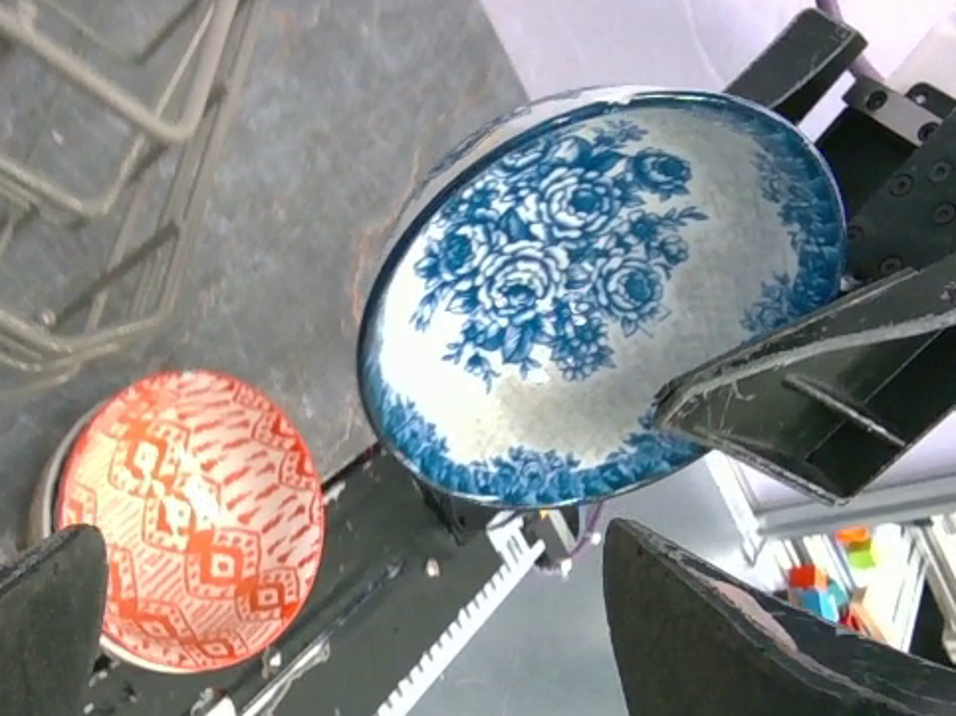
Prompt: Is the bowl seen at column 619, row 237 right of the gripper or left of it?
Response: Right

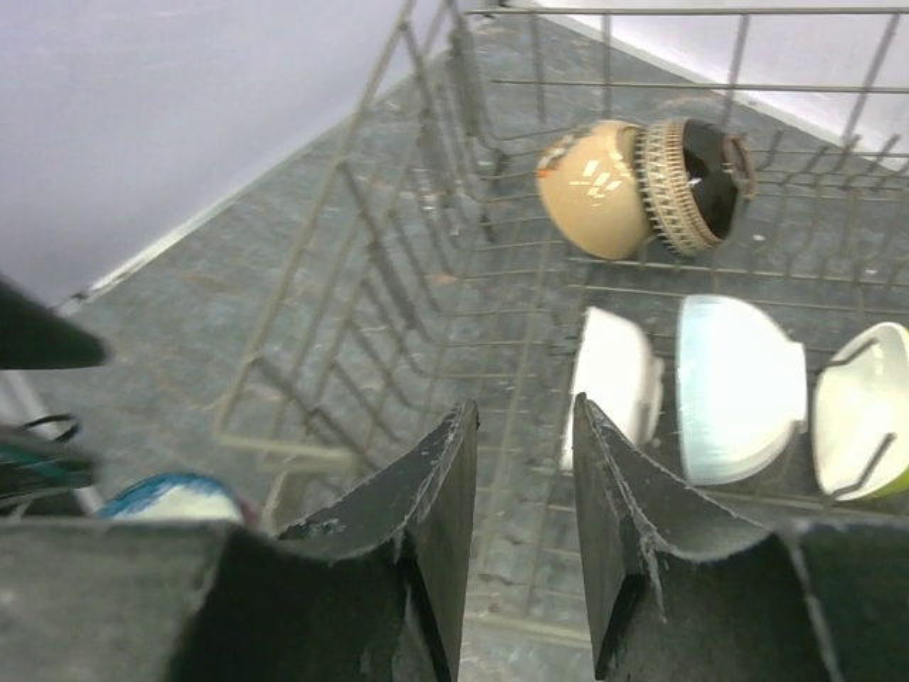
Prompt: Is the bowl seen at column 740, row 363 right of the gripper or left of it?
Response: Right

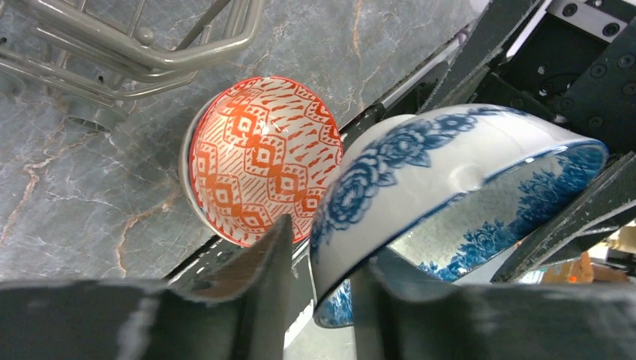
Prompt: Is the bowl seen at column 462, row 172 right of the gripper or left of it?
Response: Right

